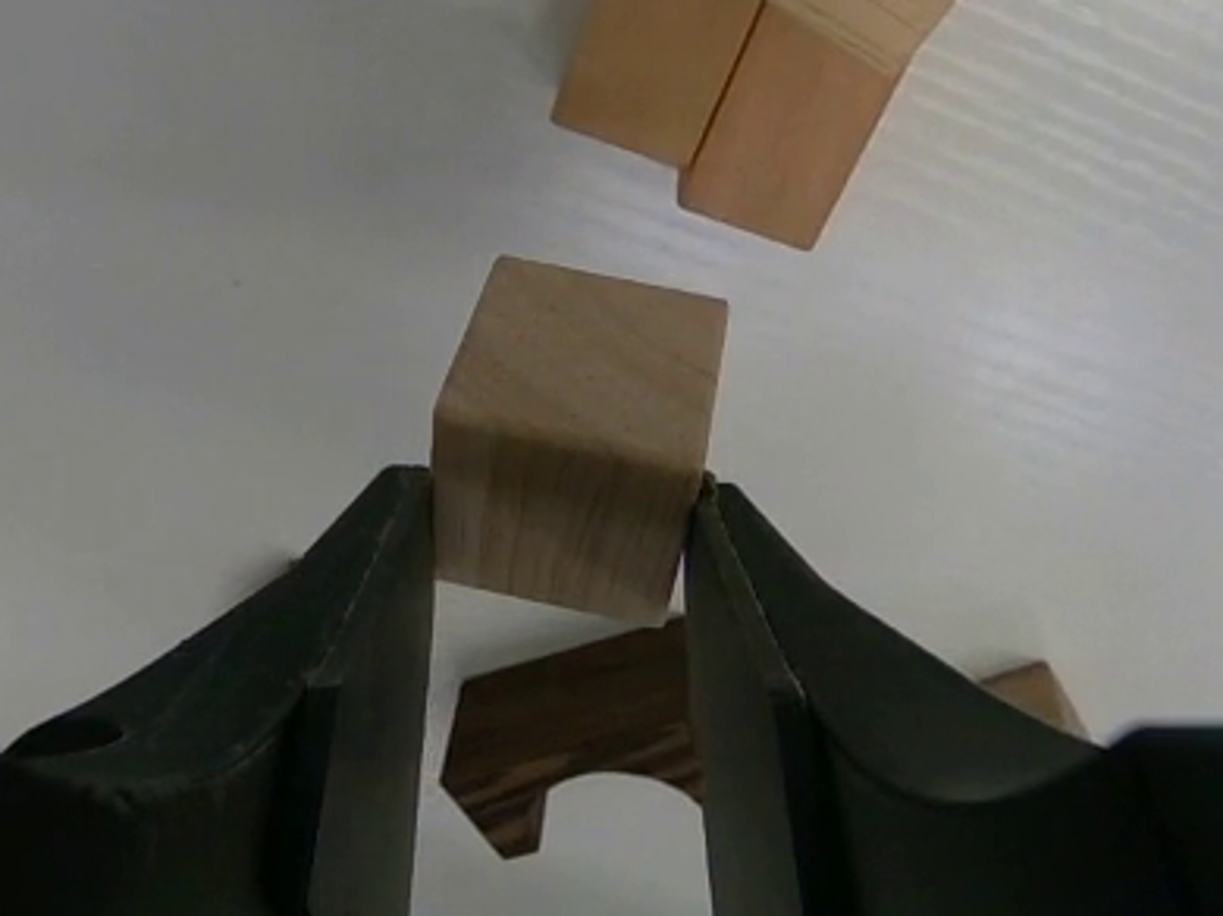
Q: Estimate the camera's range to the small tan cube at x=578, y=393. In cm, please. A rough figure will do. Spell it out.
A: fourteen centimetres
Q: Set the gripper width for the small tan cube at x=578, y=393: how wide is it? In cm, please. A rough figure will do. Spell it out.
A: three centimetres
